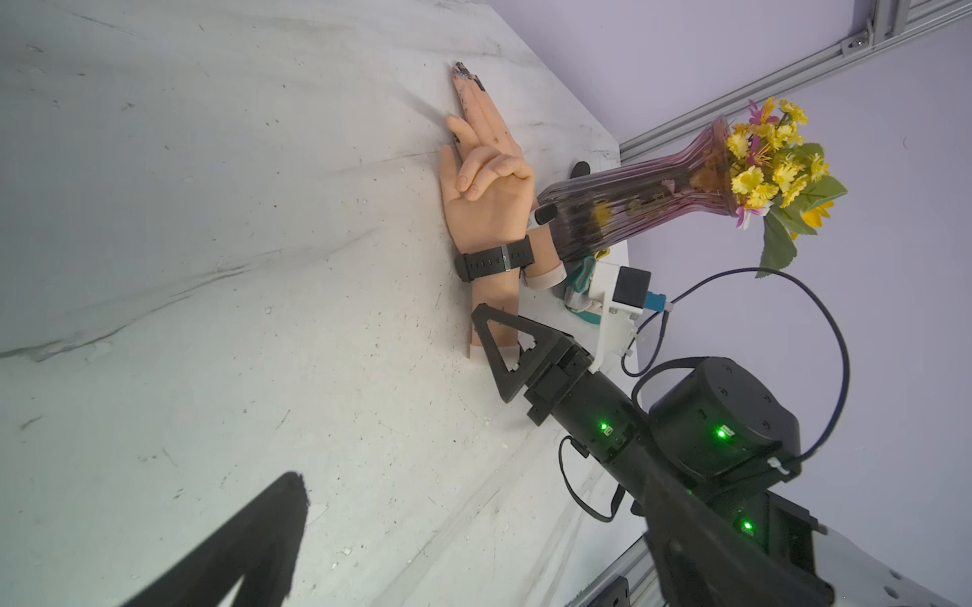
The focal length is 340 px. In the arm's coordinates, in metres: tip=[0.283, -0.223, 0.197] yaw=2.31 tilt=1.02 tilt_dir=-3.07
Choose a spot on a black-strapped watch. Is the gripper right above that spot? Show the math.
Black-strapped watch: pixel (497, 260)
Where the gripper would land: (275, 438)
Gap right in the picture: about 0.158 m
Gap up in the picture: about 0.143 m
Picture right, in the arm's axes = (cos(yaw), sin(yaw)) = (cos(2.31), sin(2.31)) = (-0.674, 0.739)
Picture up, in the arm's axes = (-sin(yaw), cos(yaw)) = (-0.739, -0.674)
Move = gap right * picture right + gap up * picture up = 0.158 * (-0.674, 0.739) + 0.143 * (-0.739, -0.674) = (-0.212, 0.020) m
Goal = tip + move = (0.283, -0.223) + (-0.212, 0.020) = (0.071, -0.203) m
Distance to move = sqrt((-0.212)^2 + 0.020^2) = 0.213 m
Lined up (within 0.02 m)? 0.213 >= 0.02, so no
